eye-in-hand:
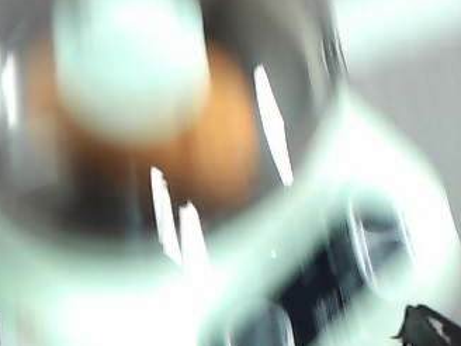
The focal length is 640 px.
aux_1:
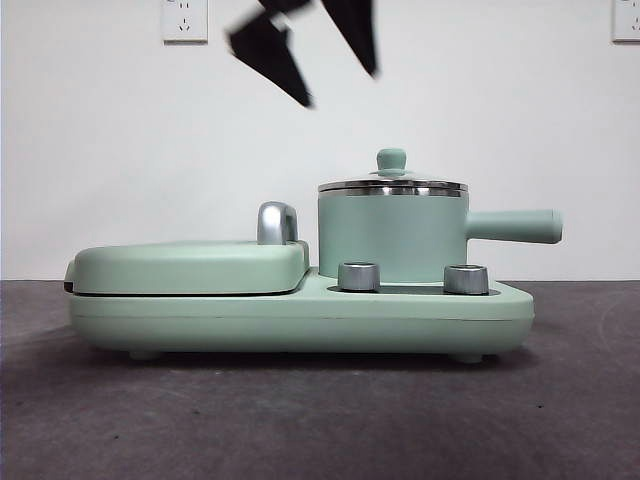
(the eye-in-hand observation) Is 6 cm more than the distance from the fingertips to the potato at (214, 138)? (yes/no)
no
